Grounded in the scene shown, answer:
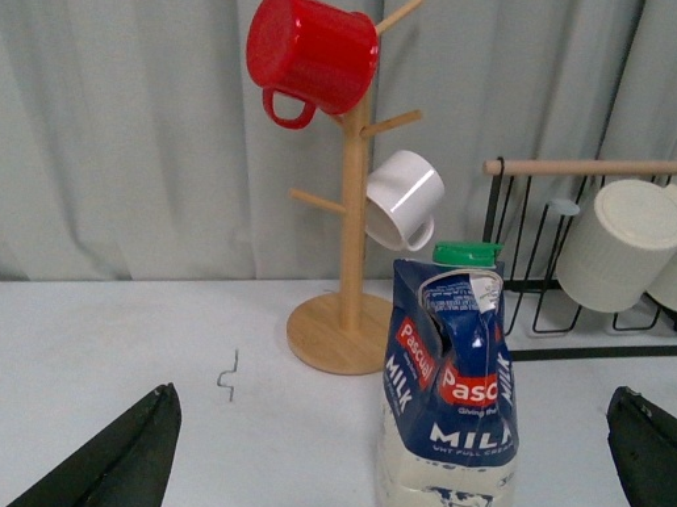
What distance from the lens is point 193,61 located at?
46.7 cm

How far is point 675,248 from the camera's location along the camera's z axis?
1.326 ft

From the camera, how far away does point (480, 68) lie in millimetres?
485

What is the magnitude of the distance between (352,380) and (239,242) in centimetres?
20.4

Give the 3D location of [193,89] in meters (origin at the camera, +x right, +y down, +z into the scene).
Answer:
(-0.131, -0.147, 0.480)

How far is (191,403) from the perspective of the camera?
441mm

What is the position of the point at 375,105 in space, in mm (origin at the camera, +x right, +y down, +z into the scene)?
(34, -137, 494)

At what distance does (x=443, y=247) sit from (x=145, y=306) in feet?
1.32

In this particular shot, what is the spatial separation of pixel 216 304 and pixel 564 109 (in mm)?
406

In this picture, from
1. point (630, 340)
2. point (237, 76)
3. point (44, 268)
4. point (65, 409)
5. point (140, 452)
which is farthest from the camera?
point (44, 268)

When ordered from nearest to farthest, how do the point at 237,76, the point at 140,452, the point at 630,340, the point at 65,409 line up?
the point at 140,452 < the point at 65,409 < the point at 237,76 < the point at 630,340

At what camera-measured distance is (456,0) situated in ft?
1.47

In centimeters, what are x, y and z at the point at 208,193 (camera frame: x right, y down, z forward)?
(-13.3, -6.1, 53.8)

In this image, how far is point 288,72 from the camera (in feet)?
1.14

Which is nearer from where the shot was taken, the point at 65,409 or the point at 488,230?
the point at 65,409

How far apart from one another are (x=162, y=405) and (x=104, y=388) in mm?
416

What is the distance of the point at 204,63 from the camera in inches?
18.49

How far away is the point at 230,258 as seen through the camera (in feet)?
1.94

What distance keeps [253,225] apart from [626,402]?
1.601 feet

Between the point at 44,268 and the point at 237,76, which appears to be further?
the point at 44,268

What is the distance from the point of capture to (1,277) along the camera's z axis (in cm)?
60.1

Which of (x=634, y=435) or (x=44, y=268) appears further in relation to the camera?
(x=44, y=268)

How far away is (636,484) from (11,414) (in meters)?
0.48
